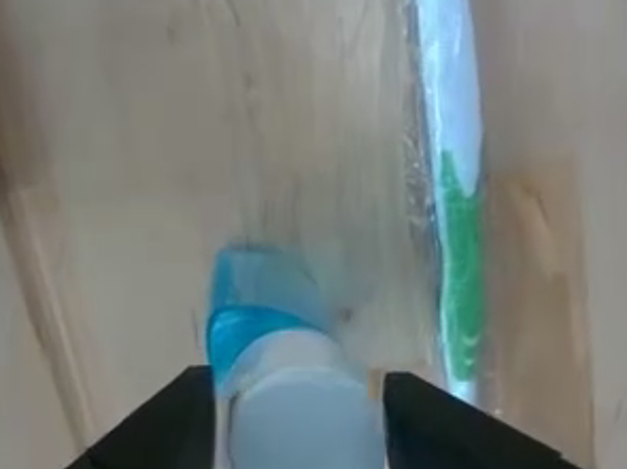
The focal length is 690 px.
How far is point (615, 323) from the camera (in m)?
0.182
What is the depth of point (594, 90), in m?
0.168
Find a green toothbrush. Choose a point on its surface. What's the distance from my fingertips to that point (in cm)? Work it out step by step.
Where the fingertips would meet: pixel (301, 398), depth ~ 11.0 cm
Green toothbrush: pixel (447, 45), depth ~ 16.3 cm
Ahead = object depth - fingertip depth = 16.3 - 11.0 = 5.3 cm
Right of the fingertips ~ 4.0 cm
Down from the fingertips ~ -7.4 cm
Distance = sqrt(ahead**2 + right**2 + down**2) = sqrt(5.3**2 + 4.0**2 + (-7.4)**2) = 9.9 cm
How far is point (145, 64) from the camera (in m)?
0.168
